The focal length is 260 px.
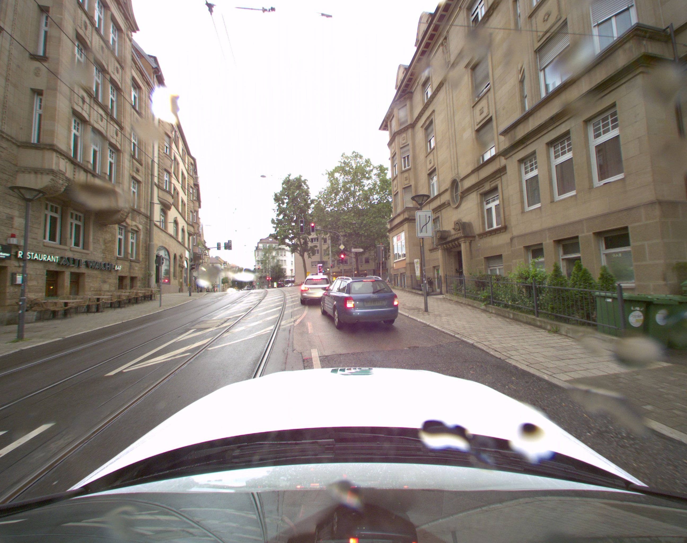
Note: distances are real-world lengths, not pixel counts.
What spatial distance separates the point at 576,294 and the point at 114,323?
1461 centimetres

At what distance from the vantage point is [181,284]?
29684mm

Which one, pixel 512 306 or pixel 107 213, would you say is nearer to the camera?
pixel 512 306

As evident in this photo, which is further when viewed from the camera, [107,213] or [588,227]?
[107,213]

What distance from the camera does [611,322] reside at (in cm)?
506

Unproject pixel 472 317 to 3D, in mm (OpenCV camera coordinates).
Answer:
(3863, 1452, 7965)

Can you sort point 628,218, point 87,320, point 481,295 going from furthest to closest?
point 87,320
point 481,295
point 628,218

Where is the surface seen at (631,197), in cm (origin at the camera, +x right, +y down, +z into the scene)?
(688, -173, 625)

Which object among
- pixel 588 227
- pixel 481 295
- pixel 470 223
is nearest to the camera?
pixel 588 227

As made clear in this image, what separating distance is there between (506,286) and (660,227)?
3.50 metres

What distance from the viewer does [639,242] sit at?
6084mm

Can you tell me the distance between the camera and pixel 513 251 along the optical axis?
9.71m

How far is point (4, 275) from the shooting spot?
364 inches

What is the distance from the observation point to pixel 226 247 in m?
33.6

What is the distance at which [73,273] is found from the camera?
1263 centimetres

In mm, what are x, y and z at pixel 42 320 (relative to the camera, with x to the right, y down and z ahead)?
(-12058, 1961, 10141)

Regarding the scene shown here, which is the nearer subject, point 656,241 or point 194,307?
point 656,241

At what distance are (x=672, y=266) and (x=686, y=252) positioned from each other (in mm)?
542

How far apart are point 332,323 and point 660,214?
8.00m

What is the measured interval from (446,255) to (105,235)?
1982 centimetres

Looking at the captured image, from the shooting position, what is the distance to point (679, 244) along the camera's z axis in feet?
19.2

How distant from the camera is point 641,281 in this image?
6.08 meters

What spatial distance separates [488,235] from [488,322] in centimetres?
673
